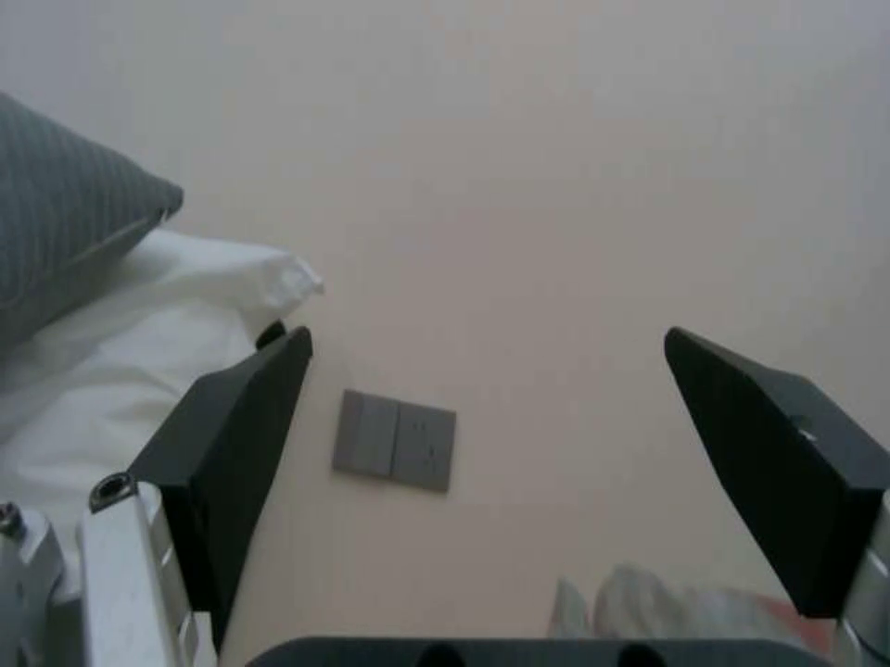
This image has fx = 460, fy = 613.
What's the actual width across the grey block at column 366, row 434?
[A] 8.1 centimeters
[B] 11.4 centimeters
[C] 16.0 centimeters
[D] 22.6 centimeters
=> [A]
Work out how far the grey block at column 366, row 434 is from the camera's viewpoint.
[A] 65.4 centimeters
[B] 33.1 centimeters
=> [A]
